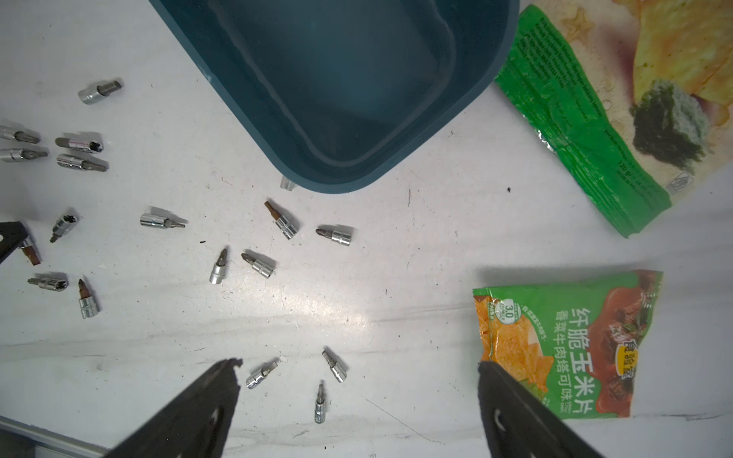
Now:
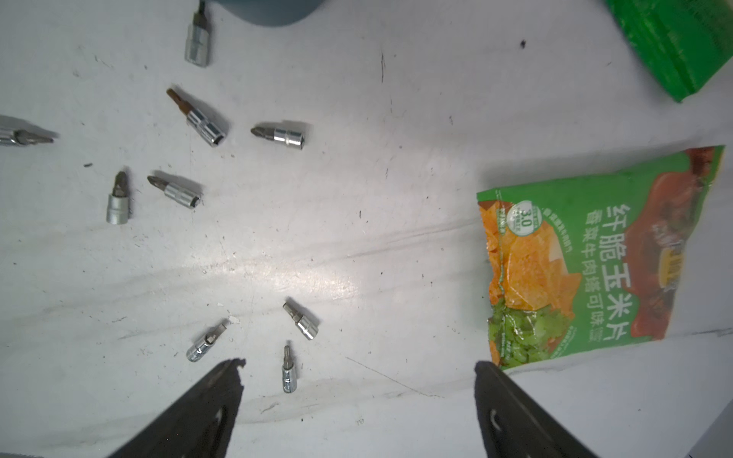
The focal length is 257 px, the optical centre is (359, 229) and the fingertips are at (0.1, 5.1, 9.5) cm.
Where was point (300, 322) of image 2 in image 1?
[334, 368]
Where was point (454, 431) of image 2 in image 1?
out of view
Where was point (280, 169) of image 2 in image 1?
[332, 256]
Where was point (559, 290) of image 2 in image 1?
[535, 368]
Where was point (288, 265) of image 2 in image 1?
[329, 323]
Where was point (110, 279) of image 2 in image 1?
[200, 319]
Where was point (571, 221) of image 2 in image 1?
[544, 316]
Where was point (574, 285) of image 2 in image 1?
[547, 365]
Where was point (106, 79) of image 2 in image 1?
[226, 191]
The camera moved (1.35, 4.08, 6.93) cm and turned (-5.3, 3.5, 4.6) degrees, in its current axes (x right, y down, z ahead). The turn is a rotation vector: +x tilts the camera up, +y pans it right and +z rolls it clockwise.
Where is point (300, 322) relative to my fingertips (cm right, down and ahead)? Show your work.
Match in image 1: (334, 368)
Lens distortion: small
Without the rotation = (334, 368) rotated by (5.3, -3.5, -4.6) degrees = (329, 342)
Disparity in x = 329 - 300 = 29 px
Pixels from centre = 329 - 359 = -30 px
Depth = (focal length · move right - pixels from centre · move ahead) / disparity = (257 · 1.35 - (-30) · 6.93) / 29 = (346.95 - (-207.9)) / 29 = 554.85 / 29 = 19.1 cm
Right of the camera ≈ -4.4 cm
Down from the camera ≈ 6.5 cm
From the fingertips = (right, down, depth) - fingertips = (-4.4, 6.5, 19.1) - (0.1, 5.1, 9.5) = (-4.5, 1.4, 9.6) cm
Would closing now pinch that exact spot? no
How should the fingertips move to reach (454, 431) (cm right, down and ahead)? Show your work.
Match in image 1: out of view, so can't triangulate
Depth by eye ≈ 24.5 cm
Right of the camera ≈ 9.1 cm
Down from the camera ≈ 18.1 cm
From the fingertips = (right, down, depth) - fingertips = (9.1, 18.1, 24.5) - (0.1, 5.1, 9.5) = (9.0, 13.0, 15.0) cm
Would closing now pinch that exact spot? no
